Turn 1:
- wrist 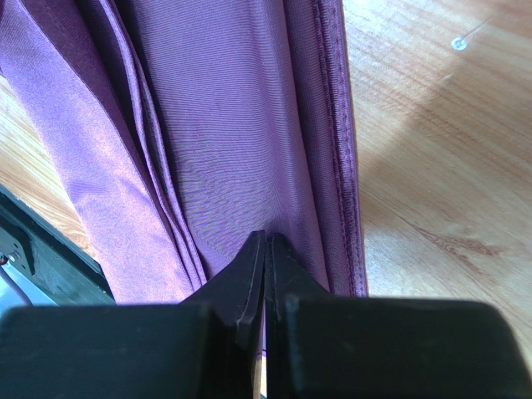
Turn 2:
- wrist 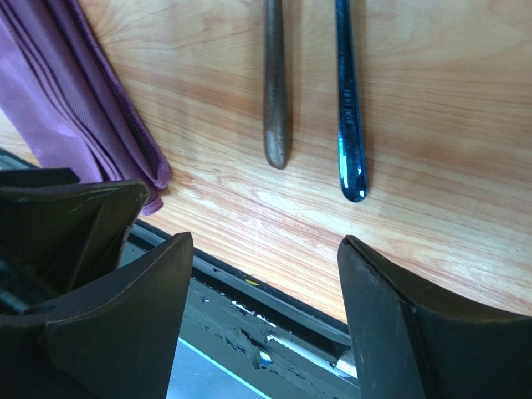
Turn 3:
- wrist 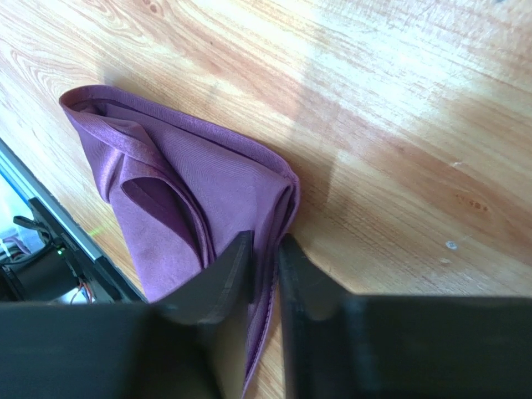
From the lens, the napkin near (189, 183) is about 17.2 centimeters away.
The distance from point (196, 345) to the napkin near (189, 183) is 13.0 centimeters.
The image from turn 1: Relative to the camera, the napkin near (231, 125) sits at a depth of 12.9 centimeters.
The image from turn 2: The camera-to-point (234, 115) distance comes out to 17.6 centimeters.
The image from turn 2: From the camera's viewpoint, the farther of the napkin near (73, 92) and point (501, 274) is the napkin near (73, 92).
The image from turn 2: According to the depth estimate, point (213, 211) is 23.0 centimeters from the camera.
